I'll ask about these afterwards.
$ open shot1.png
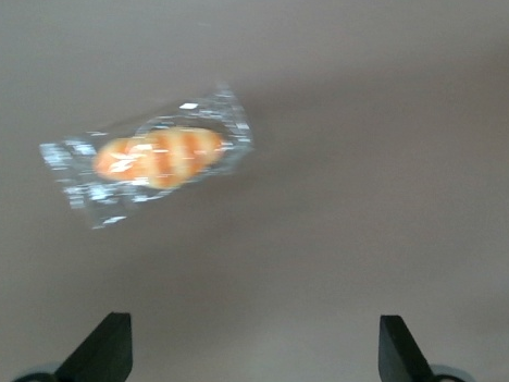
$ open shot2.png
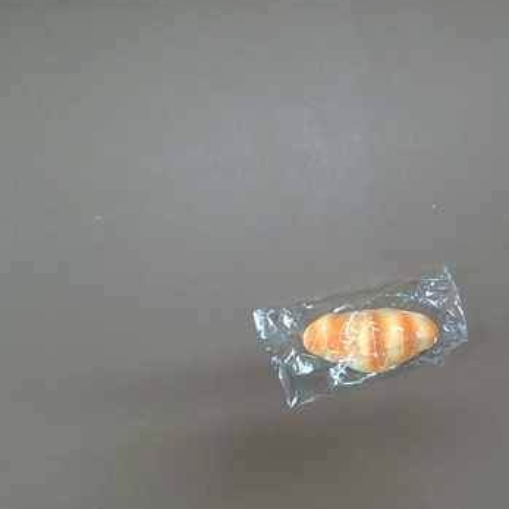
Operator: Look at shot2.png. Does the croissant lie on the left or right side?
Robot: right
